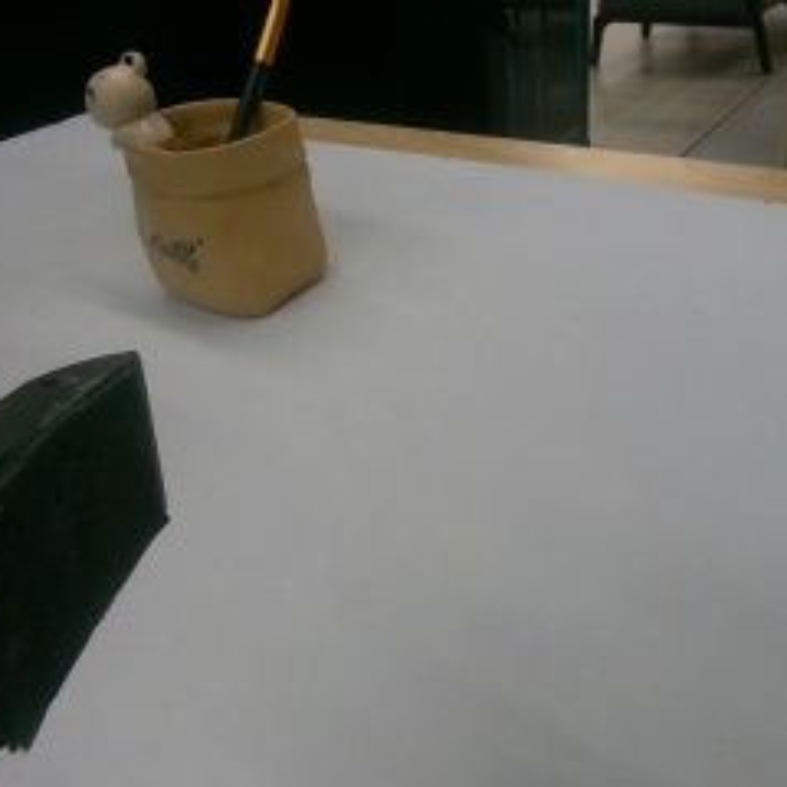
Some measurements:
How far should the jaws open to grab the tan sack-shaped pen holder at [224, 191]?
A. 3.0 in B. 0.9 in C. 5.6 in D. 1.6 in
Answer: A. 3.0 in
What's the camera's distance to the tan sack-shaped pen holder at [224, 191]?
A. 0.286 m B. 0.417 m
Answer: A. 0.286 m
